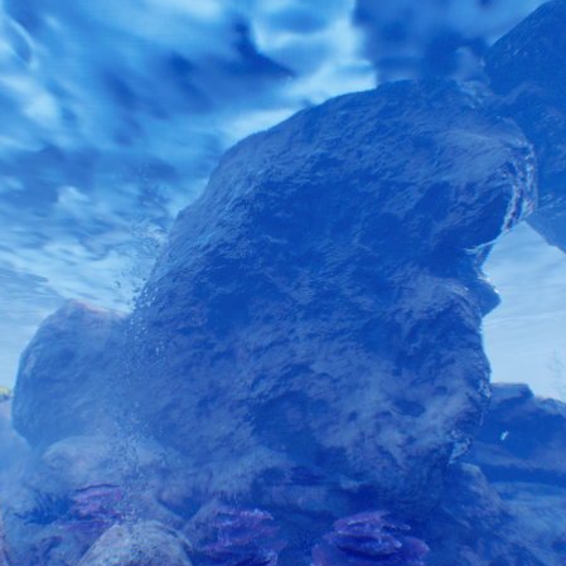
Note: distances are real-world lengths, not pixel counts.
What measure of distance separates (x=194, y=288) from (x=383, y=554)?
6663 mm

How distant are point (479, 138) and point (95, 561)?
10779 millimetres

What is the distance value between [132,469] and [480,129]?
11.4 metres

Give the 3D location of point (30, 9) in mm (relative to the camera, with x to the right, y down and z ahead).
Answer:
(-5075, -5494, 7640)

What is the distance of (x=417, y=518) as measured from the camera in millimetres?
7183

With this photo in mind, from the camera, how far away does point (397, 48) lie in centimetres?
963

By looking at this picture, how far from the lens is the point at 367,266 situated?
1029 cm

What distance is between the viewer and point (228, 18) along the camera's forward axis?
27.5ft

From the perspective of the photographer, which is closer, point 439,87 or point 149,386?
point 149,386

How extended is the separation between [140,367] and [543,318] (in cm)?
3869

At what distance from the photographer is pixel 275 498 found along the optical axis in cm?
799

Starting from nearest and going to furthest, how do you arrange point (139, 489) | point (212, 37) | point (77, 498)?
point (77, 498), point (139, 489), point (212, 37)

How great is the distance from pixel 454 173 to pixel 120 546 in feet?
31.5

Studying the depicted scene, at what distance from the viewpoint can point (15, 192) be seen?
1302 centimetres

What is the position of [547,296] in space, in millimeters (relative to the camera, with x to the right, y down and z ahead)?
(19284, 993, 31321)

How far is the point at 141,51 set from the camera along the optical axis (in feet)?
28.9

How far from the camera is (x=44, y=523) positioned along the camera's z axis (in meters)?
7.15

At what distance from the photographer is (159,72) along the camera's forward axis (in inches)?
369

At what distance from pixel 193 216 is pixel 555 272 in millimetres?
24498

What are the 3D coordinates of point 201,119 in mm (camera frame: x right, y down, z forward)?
(-2298, -4533, 10935)

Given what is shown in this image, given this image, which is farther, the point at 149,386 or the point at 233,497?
the point at 149,386

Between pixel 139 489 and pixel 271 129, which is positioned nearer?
pixel 139 489

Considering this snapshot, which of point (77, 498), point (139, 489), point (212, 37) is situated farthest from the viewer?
point (212, 37)
